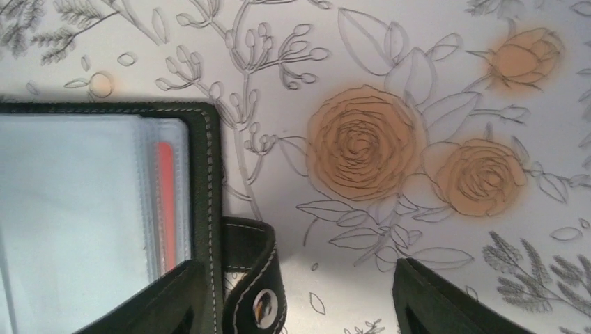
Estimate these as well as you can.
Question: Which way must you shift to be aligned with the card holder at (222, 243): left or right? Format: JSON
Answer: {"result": "left"}

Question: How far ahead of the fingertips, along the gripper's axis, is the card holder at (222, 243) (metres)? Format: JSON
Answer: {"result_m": 0.014}

